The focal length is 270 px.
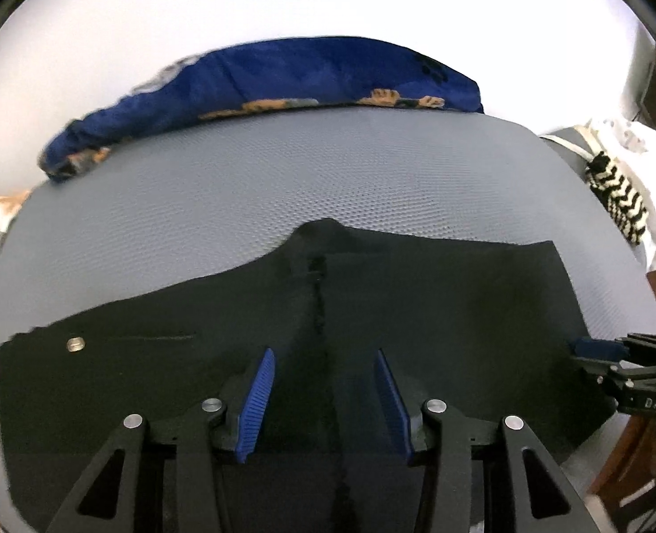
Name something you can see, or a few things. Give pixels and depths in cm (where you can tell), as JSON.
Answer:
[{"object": "grey honeycomb mat", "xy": [277, 202], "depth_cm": 24.8}, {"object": "blue cushion", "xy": [277, 87], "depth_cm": 32.6}, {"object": "metal button", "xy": [75, 344]}]

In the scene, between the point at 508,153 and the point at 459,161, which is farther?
the point at 508,153

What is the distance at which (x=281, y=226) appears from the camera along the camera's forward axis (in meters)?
0.23

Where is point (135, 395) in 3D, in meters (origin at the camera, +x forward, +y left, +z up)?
(0.131, 0.125, -0.082)

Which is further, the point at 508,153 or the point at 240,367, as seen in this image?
the point at 508,153

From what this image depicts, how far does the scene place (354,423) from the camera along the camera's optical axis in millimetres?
141

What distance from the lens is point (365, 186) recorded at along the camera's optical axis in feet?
0.89

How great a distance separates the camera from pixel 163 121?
1.017 feet

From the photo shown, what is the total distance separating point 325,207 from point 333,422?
0.591 feet

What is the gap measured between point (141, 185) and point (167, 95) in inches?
5.62

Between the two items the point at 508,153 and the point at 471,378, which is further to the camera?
the point at 508,153

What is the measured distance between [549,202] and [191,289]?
471 millimetres

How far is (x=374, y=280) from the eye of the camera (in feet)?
0.64

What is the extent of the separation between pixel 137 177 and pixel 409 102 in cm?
43.3

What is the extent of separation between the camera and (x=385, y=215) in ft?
0.81

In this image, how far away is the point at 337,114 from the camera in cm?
37.1

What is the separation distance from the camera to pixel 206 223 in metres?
0.23

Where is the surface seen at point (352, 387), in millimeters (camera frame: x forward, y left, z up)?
(153, -15, -72)
